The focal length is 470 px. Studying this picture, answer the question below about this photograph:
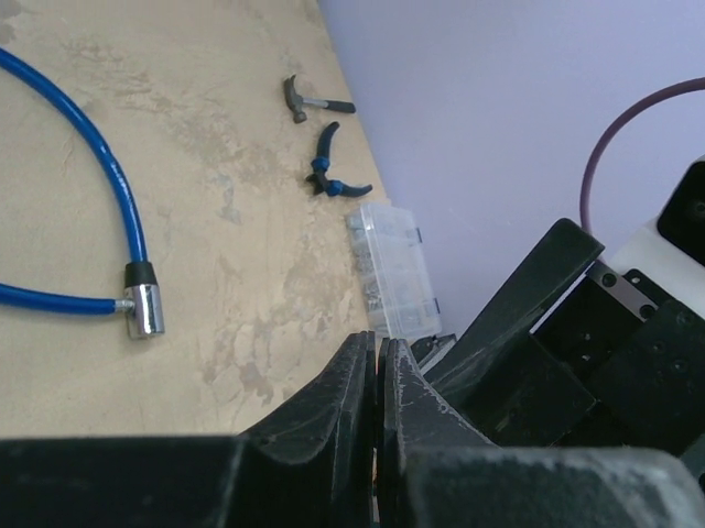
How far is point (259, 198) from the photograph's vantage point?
0.556 metres

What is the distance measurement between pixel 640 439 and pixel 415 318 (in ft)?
1.725

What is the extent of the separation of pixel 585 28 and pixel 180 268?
0.627m

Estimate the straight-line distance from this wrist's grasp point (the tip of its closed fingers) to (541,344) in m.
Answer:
0.076

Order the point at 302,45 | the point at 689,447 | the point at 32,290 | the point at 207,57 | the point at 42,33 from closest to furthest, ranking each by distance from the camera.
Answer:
1. the point at 689,447
2. the point at 32,290
3. the point at 42,33
4. the point at 207,57
5. the point at 302,45

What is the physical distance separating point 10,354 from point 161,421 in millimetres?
116

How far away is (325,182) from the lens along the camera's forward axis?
2.117ft

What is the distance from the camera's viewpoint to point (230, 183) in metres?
0.527

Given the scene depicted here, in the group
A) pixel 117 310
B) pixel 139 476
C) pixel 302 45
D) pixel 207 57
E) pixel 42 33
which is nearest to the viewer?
pixel 139 476

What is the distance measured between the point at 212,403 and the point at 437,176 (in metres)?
0.533

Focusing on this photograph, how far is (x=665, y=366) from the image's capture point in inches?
6.52

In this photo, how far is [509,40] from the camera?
2.299 feet

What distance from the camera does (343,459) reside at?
7.1cm

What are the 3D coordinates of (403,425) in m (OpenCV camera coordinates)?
(0.009, 0.027, 0.078)

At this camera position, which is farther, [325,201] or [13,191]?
[325,201]

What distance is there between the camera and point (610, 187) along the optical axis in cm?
65.8

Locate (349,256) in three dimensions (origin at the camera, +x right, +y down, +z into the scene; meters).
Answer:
(-0.002, -0.010, 0.668)

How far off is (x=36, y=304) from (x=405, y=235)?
49.6 centimetres

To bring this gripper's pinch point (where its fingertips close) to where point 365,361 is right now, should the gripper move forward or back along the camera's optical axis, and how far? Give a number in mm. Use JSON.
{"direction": "back", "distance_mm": 32}

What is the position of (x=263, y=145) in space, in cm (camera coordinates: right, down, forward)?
(-10.5, -14.3, 59.0)

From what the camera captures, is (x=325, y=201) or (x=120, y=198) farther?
(x=325, y=201)

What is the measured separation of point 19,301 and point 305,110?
0.452 m

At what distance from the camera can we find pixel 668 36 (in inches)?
23.20

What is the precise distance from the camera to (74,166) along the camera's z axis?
398 millimetres

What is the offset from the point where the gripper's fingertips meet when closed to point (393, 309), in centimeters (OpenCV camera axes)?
(5.0, 3.8, 51.0)

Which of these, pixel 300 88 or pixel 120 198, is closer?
pixel 120 198

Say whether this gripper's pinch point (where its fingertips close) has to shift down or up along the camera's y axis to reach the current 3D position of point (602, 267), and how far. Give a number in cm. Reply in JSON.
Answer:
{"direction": "up", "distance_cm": 2.4}
